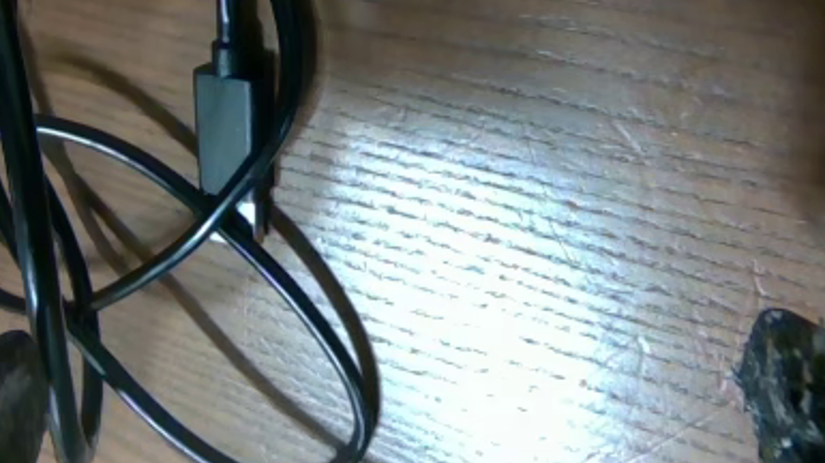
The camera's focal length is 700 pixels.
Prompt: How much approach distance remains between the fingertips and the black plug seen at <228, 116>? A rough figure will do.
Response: ~0.05m

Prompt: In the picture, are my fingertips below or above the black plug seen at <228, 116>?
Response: below

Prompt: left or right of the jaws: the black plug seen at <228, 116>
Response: left

